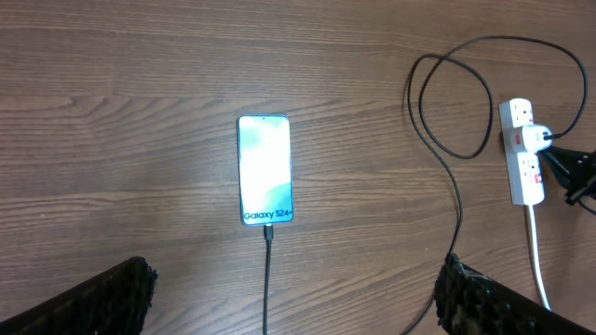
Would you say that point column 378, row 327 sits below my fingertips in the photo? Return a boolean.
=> true
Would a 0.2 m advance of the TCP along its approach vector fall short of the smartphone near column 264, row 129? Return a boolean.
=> true
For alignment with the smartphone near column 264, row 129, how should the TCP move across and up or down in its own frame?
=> 0.051 m to the left / 0.073 m down
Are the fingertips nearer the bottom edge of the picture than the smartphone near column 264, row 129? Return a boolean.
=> true
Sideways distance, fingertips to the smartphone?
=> 0.051 m to the left
